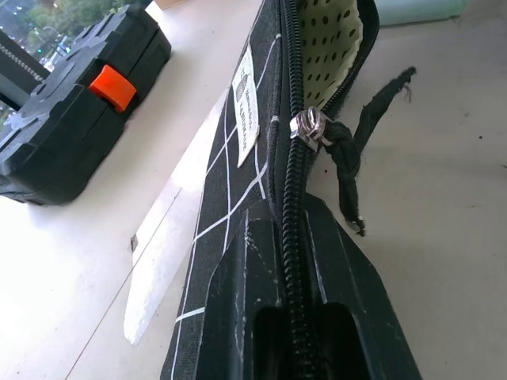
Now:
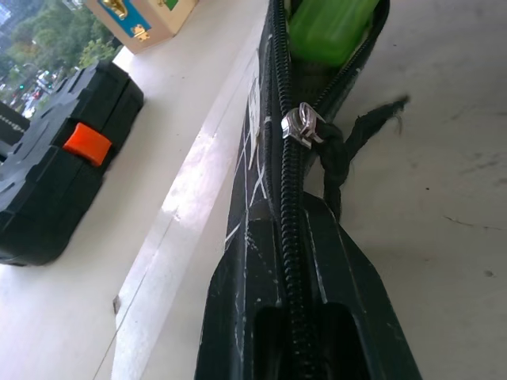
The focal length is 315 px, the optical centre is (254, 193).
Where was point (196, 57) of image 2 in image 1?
[229, 12]
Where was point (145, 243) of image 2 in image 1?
[167, 185]
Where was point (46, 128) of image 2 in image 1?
[71, 69]
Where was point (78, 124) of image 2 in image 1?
[105, 66]
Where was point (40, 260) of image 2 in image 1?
[58, 199]
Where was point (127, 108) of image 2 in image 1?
[155, 57]
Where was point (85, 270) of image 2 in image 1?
[103, 211]
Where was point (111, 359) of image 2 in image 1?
[126, 292]
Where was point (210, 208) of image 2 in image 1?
hidden
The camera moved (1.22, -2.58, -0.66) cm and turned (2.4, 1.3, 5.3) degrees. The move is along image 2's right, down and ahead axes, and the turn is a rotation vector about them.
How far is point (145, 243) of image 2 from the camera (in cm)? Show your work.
In image 1: (167, 185)
Lens distortion: small
Corrected for the turn = (167, 185) rotated by (-2.4, -1.3, -5.3) degrees = (159, 207)
Disparity in y = 207 - 243 = -36 px
Pixels from centre = 207 - 193 = 14 px
Depth = (focal length × move down - pixels from centre × move ahead) / disparity = (315 × (-2.58) - 14 × (-0.66)) / (-36) = (-812.7 - (-9.24)) / (-36) = -803.46 / (-36) = 22.3 cm
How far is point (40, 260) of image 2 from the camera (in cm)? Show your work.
In image 1: (58, 199)
Lens distortion: small
Corrected for the turn = (58, 199) rotated by (-2.4, -1.3, -5.3) degrees = (49, 231)
Disparity in y = 231 - 260 = -29 px
Pixels from centre = 231 - 193 = 38 px
Depth = (focal length × move down - pixels from centre × move ahead) / disparity = (315 × (-2.58) - 38 × (-0.66)) / (-29) = (-812.7 - (-25.08)) / (-29) = -787.62 / (-29) = 27.2 cm
